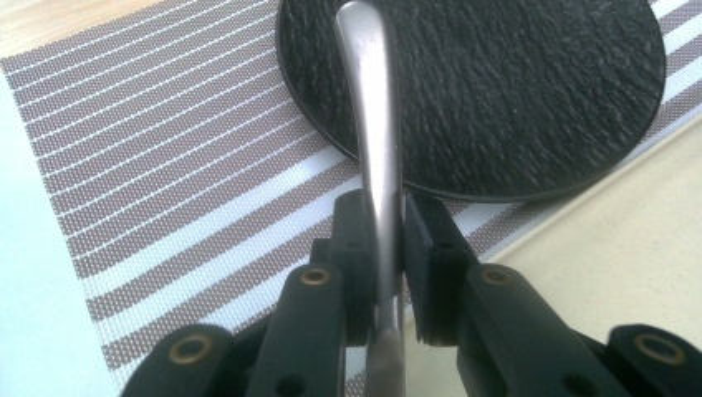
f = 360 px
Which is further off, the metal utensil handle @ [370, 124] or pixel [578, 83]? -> Farther: pixel [578, 83]
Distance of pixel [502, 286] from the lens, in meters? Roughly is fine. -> About 0.07 meters from the camera.
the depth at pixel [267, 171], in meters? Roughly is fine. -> It's roughly 0.19 meters from the lens.
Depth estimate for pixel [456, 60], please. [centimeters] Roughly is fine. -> The camera is 20 centimeters from pixel [456, 60].
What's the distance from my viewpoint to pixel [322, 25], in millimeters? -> 202 millimeters from the camera.
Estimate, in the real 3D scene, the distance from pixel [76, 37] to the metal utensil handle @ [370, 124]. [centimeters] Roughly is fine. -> It comes to 23 centimeters.
